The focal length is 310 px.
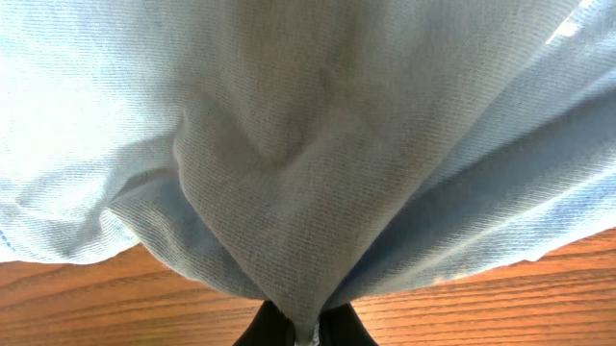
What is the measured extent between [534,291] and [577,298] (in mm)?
22

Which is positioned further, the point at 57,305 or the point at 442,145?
the point at 57,305

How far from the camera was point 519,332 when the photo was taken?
16.4 cm

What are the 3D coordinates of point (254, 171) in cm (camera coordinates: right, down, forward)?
(-1.7, -0.1, 9.7)

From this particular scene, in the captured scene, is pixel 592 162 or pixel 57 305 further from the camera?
pixel 57 305

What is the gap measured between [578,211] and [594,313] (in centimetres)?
8.7

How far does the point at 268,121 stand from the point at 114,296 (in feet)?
0.419

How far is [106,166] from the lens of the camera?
11.0cm

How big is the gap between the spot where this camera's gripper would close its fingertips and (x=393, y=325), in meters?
0.093

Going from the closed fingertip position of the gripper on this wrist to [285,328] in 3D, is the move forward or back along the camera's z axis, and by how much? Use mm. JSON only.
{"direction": "back", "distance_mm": 35}

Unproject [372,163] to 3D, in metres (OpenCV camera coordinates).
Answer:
(0.019, -0.003, 0.094)

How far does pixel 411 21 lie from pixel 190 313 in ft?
0.535

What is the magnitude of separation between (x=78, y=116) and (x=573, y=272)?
20.7 centimetres

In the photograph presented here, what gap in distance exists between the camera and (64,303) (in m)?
0.157

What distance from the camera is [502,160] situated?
0.102 m

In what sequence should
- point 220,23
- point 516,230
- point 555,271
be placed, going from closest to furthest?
point 220,23
point 516,230
point 555,271

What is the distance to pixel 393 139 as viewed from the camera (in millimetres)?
96

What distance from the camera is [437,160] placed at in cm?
9.8

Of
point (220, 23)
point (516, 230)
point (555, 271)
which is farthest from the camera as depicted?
point (555, 271)

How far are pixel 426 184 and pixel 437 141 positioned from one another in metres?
0.016

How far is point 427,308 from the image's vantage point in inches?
6.08

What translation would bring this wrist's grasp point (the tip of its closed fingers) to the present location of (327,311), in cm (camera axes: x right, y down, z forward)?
(0.5, -0.4, -2.9)

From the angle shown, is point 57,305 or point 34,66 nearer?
point 34,66

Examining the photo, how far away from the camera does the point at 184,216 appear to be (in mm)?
105

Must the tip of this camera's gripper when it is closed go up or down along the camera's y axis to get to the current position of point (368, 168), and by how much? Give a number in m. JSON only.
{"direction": "up", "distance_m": 0.035}

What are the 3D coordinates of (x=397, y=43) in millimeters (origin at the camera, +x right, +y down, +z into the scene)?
(25, -37, 89)

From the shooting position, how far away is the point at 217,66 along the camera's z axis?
0.306ft
